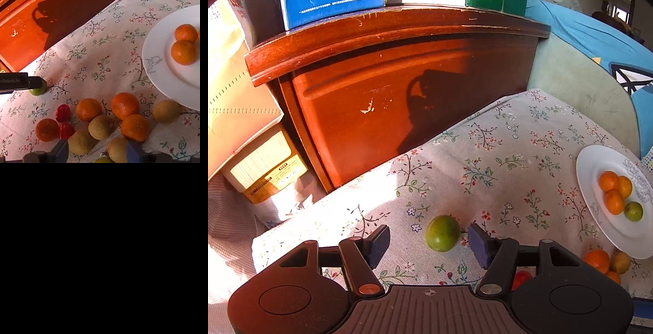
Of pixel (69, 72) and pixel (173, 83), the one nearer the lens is pixel (173, 83).
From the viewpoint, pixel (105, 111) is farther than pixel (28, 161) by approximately 162mm.
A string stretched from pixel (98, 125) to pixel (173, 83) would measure 98mm.
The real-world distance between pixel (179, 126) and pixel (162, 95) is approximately 46mm.
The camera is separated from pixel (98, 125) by 204mm.
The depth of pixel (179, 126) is 187mm.
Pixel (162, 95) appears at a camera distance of 221mm.
